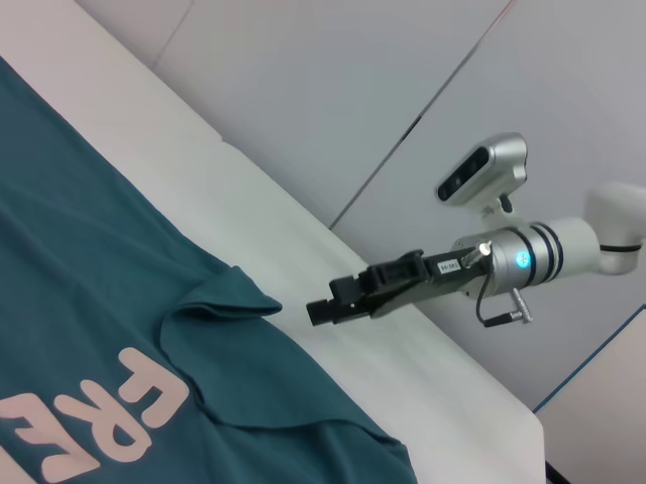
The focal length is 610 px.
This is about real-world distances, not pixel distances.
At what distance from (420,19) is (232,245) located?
0.452 metres

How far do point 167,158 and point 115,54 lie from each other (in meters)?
0.304

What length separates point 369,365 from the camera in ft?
1.967

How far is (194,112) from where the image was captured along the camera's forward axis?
92.9 cm

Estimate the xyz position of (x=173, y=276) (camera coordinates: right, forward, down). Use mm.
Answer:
(-110, 471, 24)

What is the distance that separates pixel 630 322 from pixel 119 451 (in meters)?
0.731

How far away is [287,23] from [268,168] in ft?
0.702

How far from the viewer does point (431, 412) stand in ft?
1.992

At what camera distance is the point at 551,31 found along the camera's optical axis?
0.800m

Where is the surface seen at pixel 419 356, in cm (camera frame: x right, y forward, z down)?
(11.9, 71.3, 12.8)

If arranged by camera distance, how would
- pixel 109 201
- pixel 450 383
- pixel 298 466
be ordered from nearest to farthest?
pixel 298 466 → pixel 109 201 → pixel 450 383

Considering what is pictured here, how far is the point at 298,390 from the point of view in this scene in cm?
42.9

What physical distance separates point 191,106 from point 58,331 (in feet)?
2.248

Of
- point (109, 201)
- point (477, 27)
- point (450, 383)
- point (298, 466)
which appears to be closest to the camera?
point (298, 466)

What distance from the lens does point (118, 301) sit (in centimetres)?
39.8

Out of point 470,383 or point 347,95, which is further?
point 347,95

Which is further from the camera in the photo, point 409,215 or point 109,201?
point 409,215

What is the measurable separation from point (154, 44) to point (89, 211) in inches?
23.19

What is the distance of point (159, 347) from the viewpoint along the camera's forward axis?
0.389m

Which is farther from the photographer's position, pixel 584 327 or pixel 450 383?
pixel 584 327

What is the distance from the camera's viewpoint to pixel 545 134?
81.9 cm

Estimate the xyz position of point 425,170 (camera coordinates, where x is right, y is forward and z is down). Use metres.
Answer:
(0.155, 0.876, -0.107)

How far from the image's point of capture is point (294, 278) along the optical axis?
0.647 meters
